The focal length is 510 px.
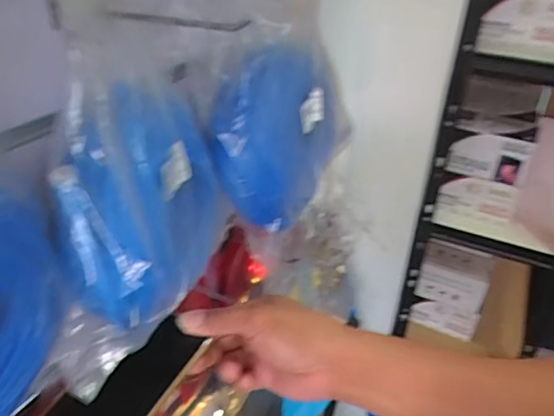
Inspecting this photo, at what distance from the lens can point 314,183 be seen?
1.712 feet

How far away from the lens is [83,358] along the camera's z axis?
32.0 centimetres

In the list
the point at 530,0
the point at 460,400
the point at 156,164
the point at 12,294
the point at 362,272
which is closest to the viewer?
the point at 12,294

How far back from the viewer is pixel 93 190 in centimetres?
28.7

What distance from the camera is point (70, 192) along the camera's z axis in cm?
28.2

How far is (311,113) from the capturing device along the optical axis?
47.5 centimetres

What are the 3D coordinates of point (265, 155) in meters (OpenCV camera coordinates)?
(-0.010, -0.045, 0.433)

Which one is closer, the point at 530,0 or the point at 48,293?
the point at 48,293

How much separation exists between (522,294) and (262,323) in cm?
95.5

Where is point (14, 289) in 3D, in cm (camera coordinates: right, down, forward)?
(-14.7, 4.6, 28.2)

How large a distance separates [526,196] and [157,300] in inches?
33.95

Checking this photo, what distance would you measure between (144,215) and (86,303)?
0.064 meters

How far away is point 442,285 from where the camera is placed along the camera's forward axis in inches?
46.03

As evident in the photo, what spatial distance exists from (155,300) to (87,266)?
52 millimetres

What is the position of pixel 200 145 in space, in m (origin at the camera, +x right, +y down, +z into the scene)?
(-0.061, -0.050, 0.406)

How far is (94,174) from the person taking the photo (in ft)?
0.936

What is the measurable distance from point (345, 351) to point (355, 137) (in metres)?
0.851

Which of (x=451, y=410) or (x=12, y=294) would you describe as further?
(x=451, y=410)

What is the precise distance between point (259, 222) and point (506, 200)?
0.720 m

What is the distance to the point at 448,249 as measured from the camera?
118.0 centimetres

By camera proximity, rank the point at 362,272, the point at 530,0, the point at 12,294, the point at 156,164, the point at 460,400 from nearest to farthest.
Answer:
1. the point at 12,294
2. the point at 156,164
3. the point at 460,400
4. the point at 530,0
5. the point at 362,272

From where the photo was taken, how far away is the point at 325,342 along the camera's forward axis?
1.276 feet
